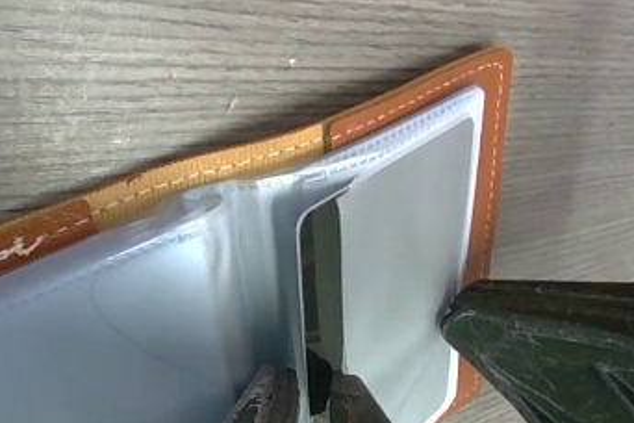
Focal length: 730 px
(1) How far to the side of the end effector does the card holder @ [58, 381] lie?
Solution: left: 3.9 centimeters
